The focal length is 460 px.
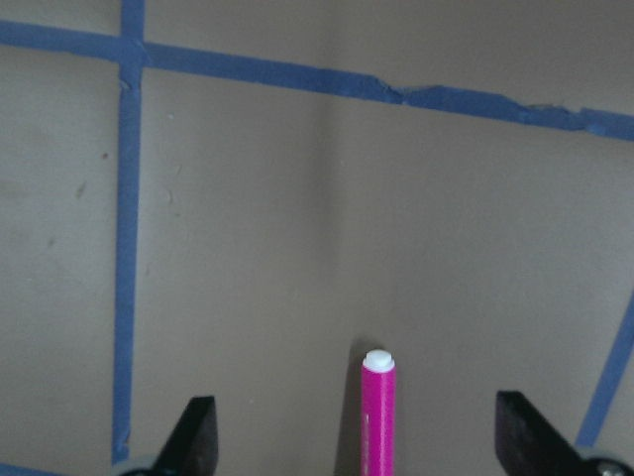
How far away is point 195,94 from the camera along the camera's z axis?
196 millimetres

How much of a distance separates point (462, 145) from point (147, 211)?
0.471 feet

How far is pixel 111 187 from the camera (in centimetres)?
21.1

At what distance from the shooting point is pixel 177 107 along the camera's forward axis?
0.650ft

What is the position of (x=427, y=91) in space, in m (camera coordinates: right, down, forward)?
(0.044, -0.060, 0.189)

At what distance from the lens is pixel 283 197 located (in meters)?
0.206

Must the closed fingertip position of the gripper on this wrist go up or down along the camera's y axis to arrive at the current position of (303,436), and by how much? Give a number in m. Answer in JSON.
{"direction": "down", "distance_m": 0.047}

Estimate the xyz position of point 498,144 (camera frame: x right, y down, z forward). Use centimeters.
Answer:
(7.5, -3.9, 19.3)

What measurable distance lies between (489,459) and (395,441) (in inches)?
1.96

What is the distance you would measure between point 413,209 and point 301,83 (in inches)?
2.84

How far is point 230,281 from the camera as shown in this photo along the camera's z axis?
8.68 inches

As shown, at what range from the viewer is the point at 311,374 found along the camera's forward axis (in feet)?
0.763

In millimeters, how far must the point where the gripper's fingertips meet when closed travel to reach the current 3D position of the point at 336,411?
84

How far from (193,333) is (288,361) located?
0.162ft

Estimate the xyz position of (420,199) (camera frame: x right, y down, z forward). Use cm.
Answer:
(4.4, -1.7, 20.2)

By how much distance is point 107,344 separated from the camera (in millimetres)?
236

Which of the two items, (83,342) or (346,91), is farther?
(83,342)

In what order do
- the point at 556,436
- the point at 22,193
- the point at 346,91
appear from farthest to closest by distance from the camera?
the point at 22,193 > the point at 346,91 > the point at 556,436

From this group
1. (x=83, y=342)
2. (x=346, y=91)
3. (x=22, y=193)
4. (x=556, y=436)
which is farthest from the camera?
(x=83, y=342)

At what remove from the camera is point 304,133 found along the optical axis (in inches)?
7.77

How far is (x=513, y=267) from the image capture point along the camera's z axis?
208mm

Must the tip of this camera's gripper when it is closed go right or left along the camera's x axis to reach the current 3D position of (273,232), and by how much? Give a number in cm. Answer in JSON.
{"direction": "left", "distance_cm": 3.2}

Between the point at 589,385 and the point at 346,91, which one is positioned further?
the point at 589,385

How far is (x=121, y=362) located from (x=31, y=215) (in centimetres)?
8.5

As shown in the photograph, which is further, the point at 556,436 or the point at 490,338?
the point at 490,338

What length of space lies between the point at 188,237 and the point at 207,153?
41mm

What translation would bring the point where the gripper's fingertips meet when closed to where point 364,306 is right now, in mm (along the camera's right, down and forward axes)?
(10, -25, 59)
